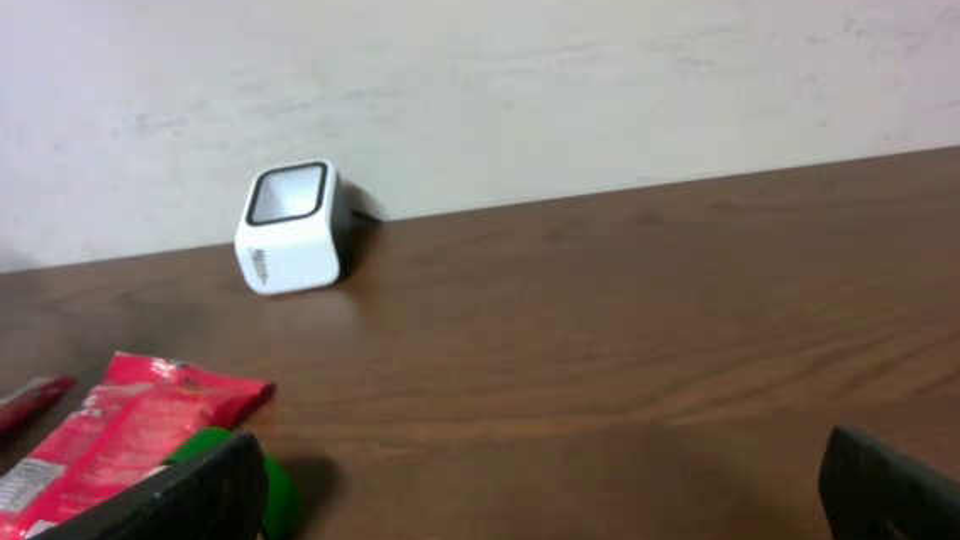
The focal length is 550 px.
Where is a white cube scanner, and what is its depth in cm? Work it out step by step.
Location: (292, 241)
Edge pixels: (236, 237), (348, 218)
Apparent size = √((348 - 236)² + (237 - 218)²) = 114 px
Actual size ≈ 10.1 cm
Distance = focal length × actual size / apparent size = 550 × 10.1 / 114 = 48.7 cm
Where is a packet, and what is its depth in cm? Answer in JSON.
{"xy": [160, 398], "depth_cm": 34.1}
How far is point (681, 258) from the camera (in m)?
0.47
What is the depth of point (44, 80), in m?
0.54
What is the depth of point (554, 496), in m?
0.28
